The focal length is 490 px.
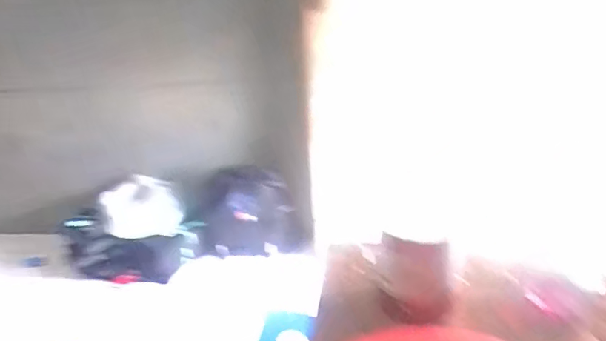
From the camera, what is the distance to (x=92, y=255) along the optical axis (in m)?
1.692

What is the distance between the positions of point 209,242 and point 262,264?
227 mm

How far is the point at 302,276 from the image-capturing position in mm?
1923

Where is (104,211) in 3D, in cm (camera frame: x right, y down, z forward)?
(-70.1, 14.5, 171.1)

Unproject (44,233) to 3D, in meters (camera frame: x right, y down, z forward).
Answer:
(-1.053, 0.255, 1.974)

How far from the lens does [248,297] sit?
192.0cm

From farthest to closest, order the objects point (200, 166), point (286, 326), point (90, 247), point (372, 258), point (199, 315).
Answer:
point (200, 166) → point (199, 315) → point (90, 247) → point (286, 326) → point (372, 258)

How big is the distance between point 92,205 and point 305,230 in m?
0.767

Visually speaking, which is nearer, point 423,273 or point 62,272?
point 423,273

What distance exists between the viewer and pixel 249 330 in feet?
6.429

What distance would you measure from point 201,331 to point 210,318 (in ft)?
0.208

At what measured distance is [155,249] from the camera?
5.633 feet

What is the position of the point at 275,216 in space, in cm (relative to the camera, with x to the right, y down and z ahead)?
(-9.7, 16.6, 174.5)

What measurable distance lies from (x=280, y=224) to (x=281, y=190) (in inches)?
6.57

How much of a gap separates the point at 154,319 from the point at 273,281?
0.464 m

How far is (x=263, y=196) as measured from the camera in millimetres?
1674

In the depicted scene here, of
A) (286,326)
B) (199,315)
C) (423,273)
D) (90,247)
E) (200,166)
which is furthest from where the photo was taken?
(200,166)

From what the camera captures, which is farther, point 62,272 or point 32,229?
point 32,229

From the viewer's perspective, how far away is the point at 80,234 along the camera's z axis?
1.676m

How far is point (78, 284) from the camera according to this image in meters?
1.732

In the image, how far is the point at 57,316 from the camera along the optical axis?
1773mm

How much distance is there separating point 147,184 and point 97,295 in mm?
434

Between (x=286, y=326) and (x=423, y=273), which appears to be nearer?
(x=423, y=273)
